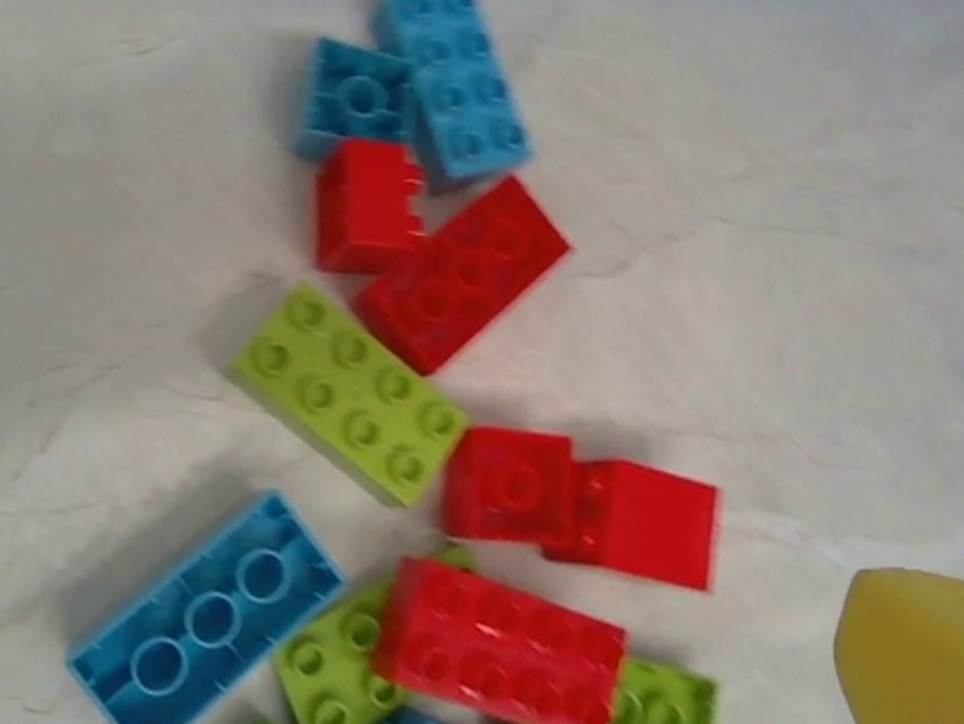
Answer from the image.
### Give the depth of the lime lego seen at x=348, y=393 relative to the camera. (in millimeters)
The lime lego seen at x=348, y=393 sits about 244 mm away.

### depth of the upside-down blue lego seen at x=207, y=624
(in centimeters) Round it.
The upside-down blue lego seen at x=207, y=624 sits about 22 cm away.

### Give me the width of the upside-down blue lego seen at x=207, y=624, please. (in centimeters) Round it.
3 cm or so.

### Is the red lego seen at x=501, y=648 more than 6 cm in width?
No.

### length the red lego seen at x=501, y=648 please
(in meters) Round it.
About 0.07 m.

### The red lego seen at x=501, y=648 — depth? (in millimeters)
Maybe 228 mm.

